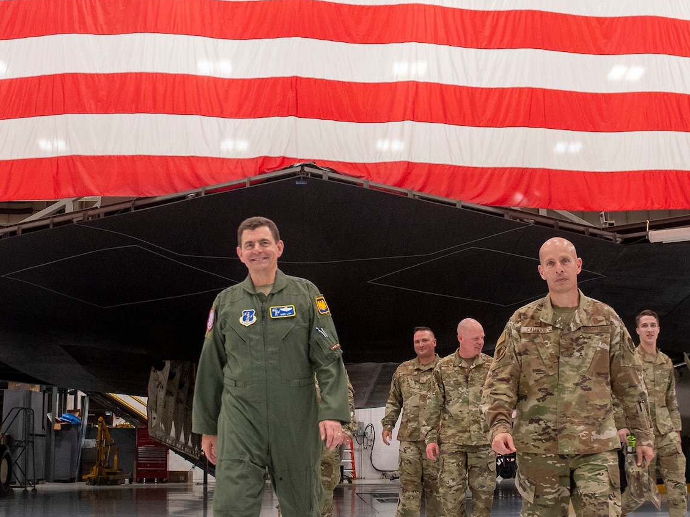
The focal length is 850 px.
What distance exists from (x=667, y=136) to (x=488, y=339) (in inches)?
230

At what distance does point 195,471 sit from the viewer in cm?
3082

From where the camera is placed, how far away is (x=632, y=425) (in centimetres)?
384

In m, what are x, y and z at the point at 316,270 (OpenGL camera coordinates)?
(-0.36, -0.15, -11.25)

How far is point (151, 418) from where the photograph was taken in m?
14.1

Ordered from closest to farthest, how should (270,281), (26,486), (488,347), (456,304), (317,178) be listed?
(270,281)
(317,178)
(456,304)
(488,347)
(26,486)

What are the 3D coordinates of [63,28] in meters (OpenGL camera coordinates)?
(-3.29, 2.70, -10.12)

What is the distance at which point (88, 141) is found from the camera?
9726 mm

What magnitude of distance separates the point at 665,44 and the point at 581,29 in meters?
1.10

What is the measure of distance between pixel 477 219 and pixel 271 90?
284 cm

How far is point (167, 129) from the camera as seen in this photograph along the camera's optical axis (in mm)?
9823

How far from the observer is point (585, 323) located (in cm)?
370

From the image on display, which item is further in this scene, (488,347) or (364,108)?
(488,347)

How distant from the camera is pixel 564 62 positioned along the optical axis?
34.0 feet

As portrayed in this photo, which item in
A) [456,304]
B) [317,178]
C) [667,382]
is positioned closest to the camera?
[667,382]

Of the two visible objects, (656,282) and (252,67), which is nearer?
(252,67)

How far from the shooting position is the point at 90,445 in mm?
29073

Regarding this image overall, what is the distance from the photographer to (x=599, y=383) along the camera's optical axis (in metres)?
3.64

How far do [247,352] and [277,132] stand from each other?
20.8 feet

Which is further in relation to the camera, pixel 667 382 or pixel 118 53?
pixel 118 53

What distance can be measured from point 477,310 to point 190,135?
5.51m

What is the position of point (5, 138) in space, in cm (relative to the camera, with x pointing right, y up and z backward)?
(-384, 137, -981)

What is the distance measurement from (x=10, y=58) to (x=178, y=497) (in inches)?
410
